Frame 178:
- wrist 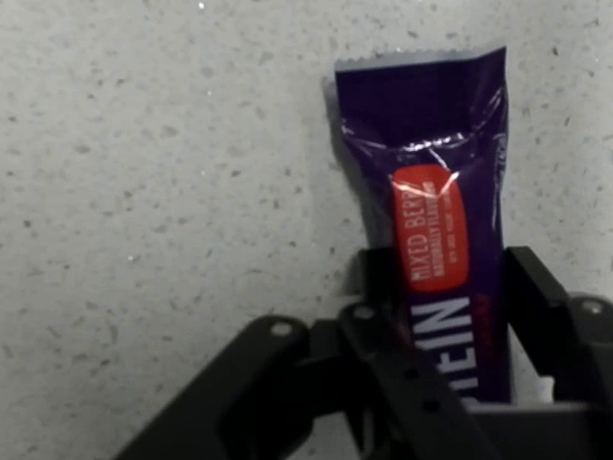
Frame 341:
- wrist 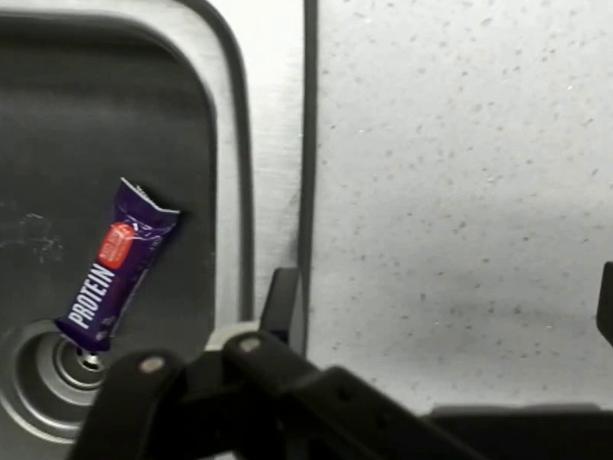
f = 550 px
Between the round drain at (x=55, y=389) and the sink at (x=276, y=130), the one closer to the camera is the sink.
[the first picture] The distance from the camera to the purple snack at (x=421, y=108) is 0.139 meters.
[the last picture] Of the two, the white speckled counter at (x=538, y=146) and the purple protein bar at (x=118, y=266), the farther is the purple protein bar.
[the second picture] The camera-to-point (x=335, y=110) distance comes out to 0.261 meters.
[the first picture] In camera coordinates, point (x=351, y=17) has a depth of 0.156 meters.
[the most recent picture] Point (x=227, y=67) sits 0.264 meters from the camera.
